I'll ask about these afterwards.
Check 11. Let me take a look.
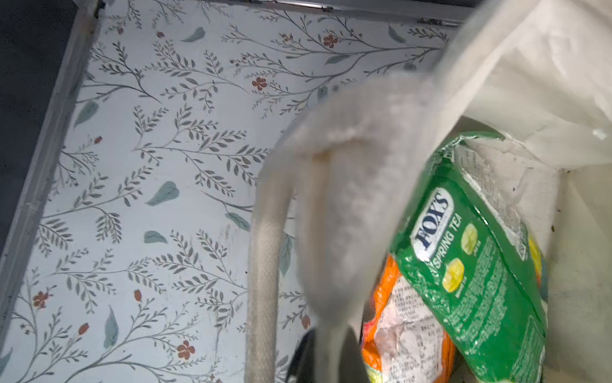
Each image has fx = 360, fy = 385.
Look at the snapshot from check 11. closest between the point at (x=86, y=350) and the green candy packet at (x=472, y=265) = green candy packet at (x=472, y=265)
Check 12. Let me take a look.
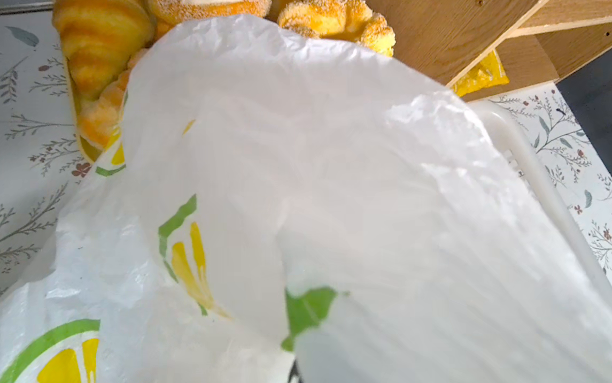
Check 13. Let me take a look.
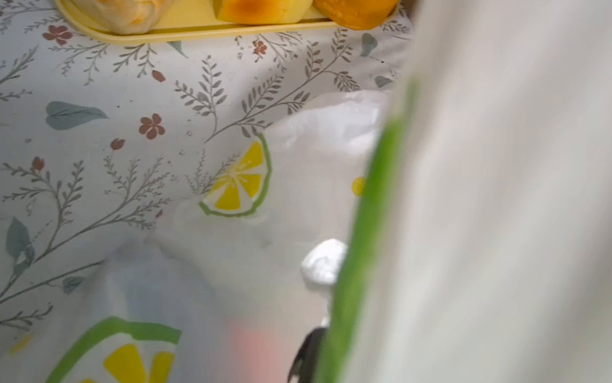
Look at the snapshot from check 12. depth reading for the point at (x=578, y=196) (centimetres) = 47.7
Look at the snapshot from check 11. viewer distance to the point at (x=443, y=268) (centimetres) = 13.9
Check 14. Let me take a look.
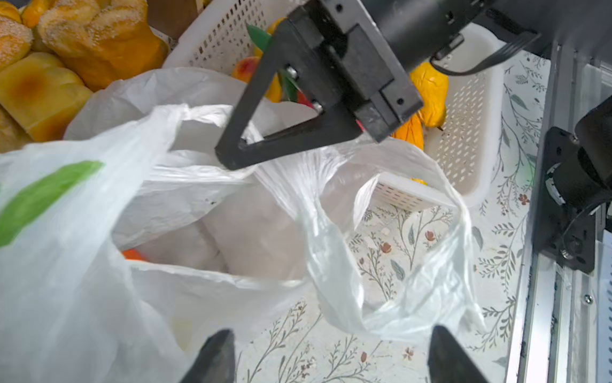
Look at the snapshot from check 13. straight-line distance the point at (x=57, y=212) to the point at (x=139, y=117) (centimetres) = 7.1
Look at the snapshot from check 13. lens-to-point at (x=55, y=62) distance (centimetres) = 23.6
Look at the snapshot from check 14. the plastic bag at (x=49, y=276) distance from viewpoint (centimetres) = 11.7
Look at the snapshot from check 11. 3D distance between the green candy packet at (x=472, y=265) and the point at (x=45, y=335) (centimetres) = 36.9
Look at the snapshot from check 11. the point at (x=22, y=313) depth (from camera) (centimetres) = 35.3
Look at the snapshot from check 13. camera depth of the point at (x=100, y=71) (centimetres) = 24.5
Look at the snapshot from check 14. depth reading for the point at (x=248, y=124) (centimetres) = 19.3
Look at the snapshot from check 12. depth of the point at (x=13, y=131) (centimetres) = 32.3
